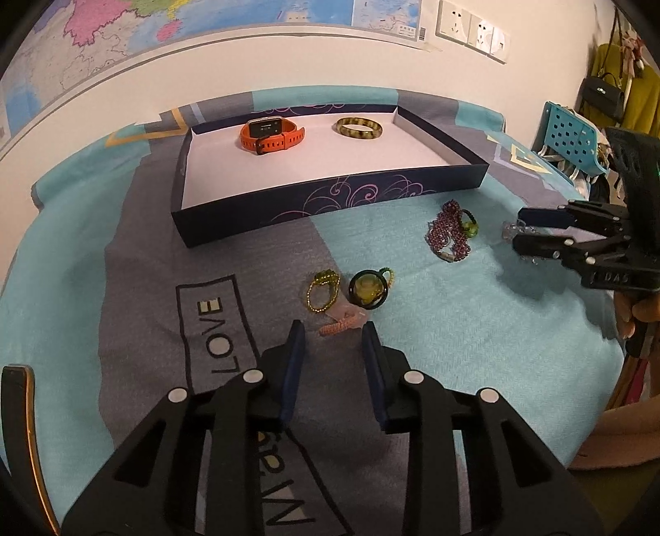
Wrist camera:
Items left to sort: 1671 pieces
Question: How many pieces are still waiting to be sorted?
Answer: 1671 pieces

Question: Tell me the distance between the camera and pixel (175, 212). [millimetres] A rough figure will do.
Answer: around 135 mm

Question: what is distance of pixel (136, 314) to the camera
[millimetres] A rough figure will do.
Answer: around 121 mm

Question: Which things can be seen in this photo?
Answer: Grippers, a shallow box, a watch, a bangle, jewellery, printed fabric, a map, wall sockets, a basket and a hand

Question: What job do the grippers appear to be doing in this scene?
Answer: They seem to be sorting small jewellery and accessories into a shallow box.

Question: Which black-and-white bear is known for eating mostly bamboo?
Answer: The giant panda

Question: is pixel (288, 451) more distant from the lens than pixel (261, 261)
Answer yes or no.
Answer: no

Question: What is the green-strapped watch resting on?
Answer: The watch's strap is actually orange-red, and it rests in the shallow box.

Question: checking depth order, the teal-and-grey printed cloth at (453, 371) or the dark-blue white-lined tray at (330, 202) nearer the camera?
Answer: the teal-and-grey printed cloth

